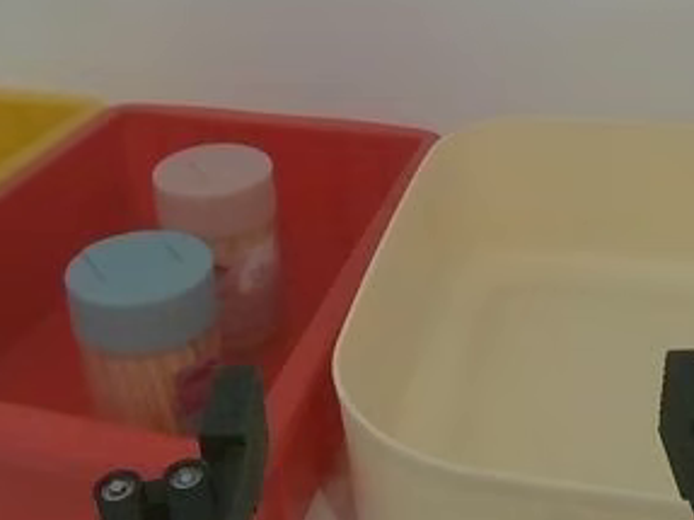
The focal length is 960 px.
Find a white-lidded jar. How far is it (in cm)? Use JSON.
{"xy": [216, 194], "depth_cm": 38.0}
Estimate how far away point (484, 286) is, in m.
0.467
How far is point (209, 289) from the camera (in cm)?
32.6
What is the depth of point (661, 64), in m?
0.503
